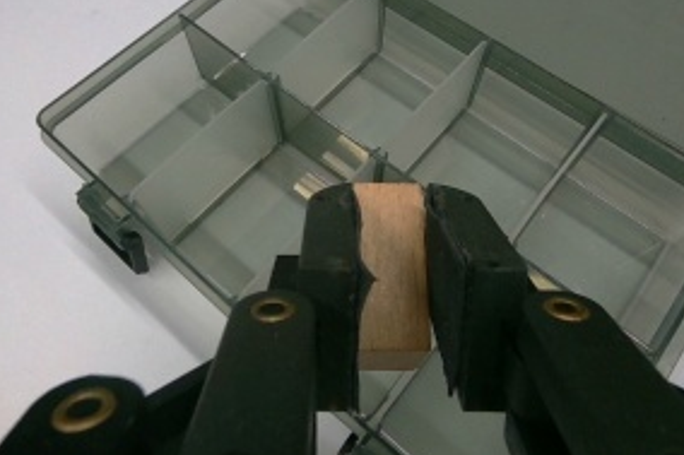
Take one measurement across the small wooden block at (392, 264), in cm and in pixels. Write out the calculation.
Physical size ≈ 3.4 cm
Edge pixels: (390, 183), (395, 368)
Size in the image = √((395 - 390)² + (368 - 183)²) = 185 px
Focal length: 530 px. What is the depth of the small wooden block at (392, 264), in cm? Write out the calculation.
Depth = focal length · physical size / size in the image = 530 · 3.4 / 185 = 9.7 cm
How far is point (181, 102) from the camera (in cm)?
22.5
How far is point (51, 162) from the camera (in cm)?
21.3
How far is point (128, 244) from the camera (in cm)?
17.0
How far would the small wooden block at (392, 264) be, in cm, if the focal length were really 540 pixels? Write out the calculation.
Depth = focal length · physical size / size in the image = 540 · 3.4 / 185 = 9.9 cm
